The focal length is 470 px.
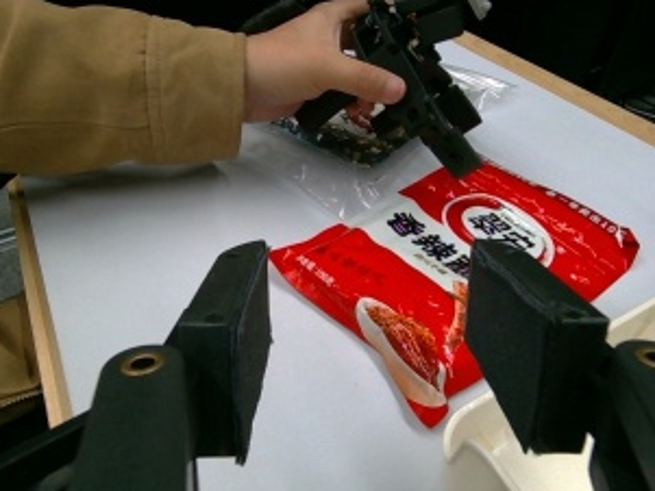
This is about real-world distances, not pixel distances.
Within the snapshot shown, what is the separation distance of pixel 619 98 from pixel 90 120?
1.925m

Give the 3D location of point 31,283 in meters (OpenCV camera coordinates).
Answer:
(-0.209, 0.027, 0.333)

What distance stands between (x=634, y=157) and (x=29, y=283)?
19.82 inches

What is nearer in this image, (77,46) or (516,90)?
(77,46)

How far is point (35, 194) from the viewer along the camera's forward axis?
15.10 inches

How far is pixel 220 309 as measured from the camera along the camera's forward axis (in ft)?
0.245

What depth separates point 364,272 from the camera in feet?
0.980

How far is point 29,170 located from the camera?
13.11 inches

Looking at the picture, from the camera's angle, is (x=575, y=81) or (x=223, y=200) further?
(x=575, y=81)

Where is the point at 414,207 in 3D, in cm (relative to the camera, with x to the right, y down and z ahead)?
(6.7, -2.9, 36.4)

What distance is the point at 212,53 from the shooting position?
322mm

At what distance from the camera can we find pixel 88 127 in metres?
0.317

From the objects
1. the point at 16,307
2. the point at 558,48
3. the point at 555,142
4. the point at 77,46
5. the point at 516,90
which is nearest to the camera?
the point at 77,46

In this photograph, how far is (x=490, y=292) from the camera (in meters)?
0.090

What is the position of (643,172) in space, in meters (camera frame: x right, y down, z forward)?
(0.270, -0.063, 0.402)

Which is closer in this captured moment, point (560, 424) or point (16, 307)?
point (560, 424)

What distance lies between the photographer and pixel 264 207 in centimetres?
37.0

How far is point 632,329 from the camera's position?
23.9 centimetres

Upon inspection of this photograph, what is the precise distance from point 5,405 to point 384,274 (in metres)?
0.252

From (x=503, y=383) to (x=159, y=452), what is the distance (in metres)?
0.060

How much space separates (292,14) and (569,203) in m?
0.265

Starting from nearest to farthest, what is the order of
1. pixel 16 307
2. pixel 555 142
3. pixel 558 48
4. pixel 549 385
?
1. pixel 549 385
2. pixel 16 307
3. pixel 555 142
4. pixel 558 48

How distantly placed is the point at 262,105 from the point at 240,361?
11.93 inches
